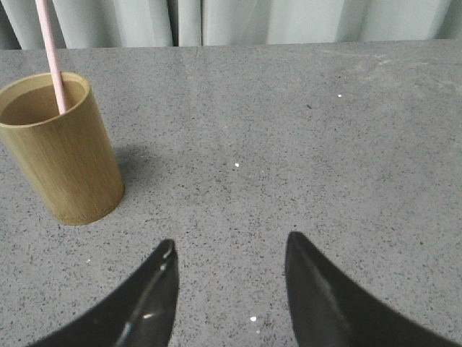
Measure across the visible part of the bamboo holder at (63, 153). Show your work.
True span ≈ 14.5 cm
Opposite edges: (32, 75), (83, 223)
Apparent span = sqrt((83 - 32)^2 + (223 - 75)^2) = 157 px
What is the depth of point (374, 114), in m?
0.479
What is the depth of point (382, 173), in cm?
40.2
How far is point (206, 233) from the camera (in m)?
0.349
